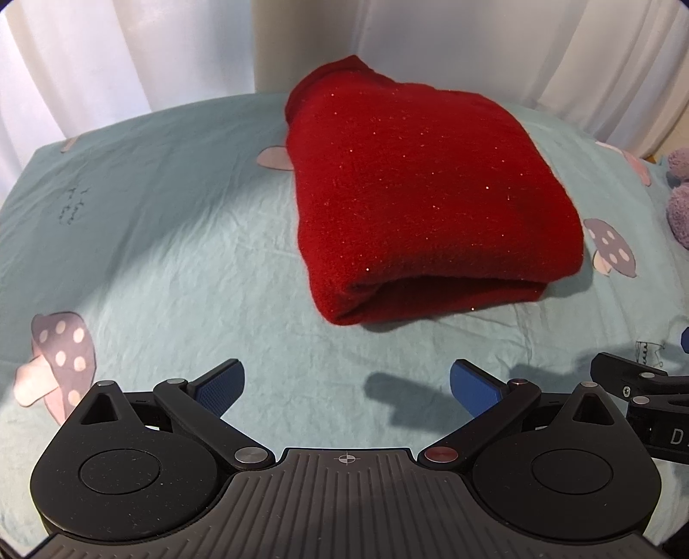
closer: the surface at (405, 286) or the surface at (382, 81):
The surface at (405, 286)
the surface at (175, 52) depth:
33 centimetres
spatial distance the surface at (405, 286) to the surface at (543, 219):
12 centimetres
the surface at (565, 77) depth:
39 centimetres
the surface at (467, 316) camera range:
25 centimetres
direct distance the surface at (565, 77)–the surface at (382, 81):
42 centimetres
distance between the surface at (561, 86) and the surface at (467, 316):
53 centimetres
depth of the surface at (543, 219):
20 centimetres
